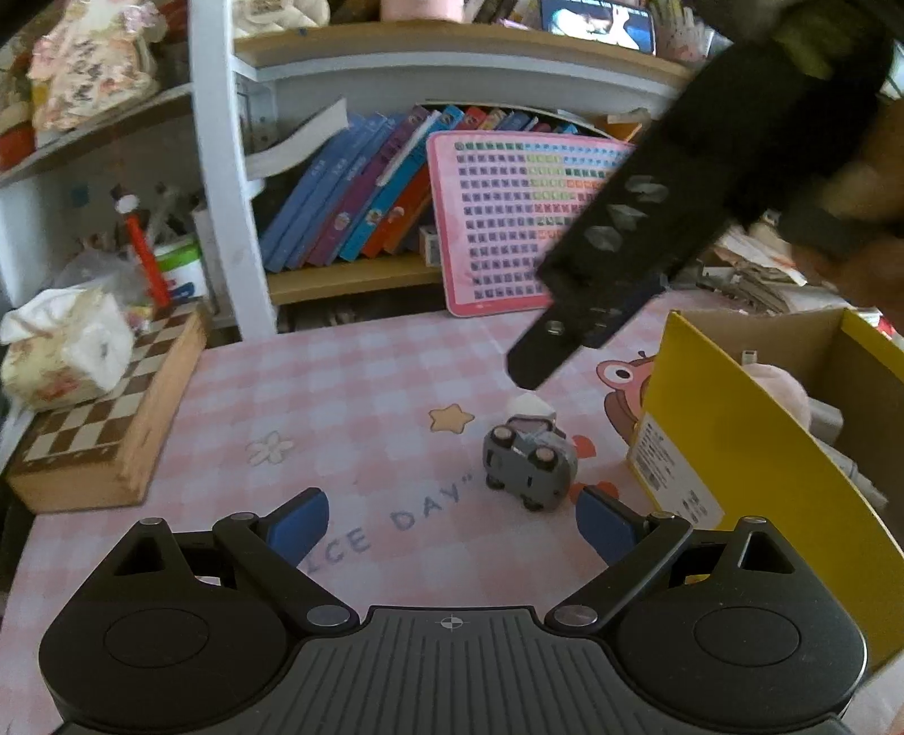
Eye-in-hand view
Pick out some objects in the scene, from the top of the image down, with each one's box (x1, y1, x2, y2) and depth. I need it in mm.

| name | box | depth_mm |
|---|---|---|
| blue book | [343, 106, 464, 253] | 479 |
| orange book | [361, 107, 489, 258] | 492 |
| blue book | [496, 112, 531, 131] | 461 |
| blue book | [286, 114, 392, 269] | 432 |
| blue book | [265, 115, 366, 273] | 438 |
| orange book | [601, 122, 643, 142] | 491 |
| blue book | [259, 128, 350, 263] | 448 |
| pink alphabet chart board | [427, 131, 633, 317] | 450 |
| white green plastic container | [155, 235, 208, 302] | 429 |
| gray toy car | [483, 416, 577, 511] | 243 |

